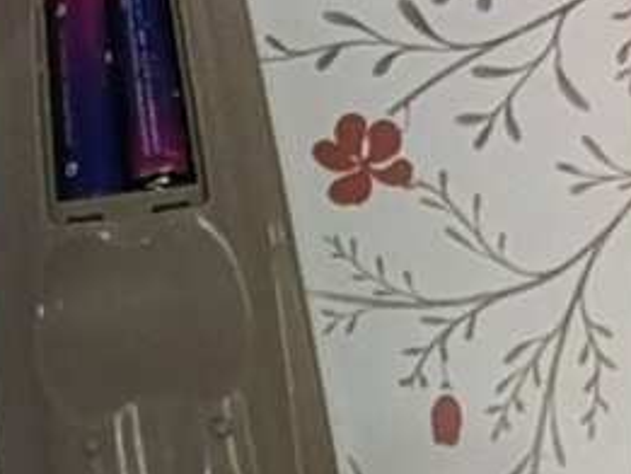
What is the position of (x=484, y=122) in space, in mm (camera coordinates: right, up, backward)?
(33, 22, -157)

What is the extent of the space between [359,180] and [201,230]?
0.04 meters

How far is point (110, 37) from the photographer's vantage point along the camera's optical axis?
0.13 m

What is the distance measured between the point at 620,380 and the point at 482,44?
71 millimetres

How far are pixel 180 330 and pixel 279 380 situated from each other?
1.5 centimetres

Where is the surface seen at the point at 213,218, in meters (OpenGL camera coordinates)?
(-0.015, 0.003, -0.119)

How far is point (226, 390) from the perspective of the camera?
0.362ft

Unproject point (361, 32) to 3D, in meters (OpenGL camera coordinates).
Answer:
(0.009, 0.041, -0.161)

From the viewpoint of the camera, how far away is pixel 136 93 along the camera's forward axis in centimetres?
12.6

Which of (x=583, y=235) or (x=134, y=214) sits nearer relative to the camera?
(x=134, y=214)

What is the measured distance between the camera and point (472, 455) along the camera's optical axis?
0.432 ft

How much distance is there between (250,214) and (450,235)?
0.04 metres

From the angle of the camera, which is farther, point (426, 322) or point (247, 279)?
point (426, 322)

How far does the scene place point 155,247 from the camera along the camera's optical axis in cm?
11.5

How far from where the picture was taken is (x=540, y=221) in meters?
0.15

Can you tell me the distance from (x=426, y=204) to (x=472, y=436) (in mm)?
42

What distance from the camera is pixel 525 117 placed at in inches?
6.23

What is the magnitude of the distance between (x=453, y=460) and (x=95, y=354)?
0.06m

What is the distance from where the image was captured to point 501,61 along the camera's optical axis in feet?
0.54

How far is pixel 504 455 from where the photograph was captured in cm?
13.2

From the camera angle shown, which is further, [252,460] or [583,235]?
[583,235]
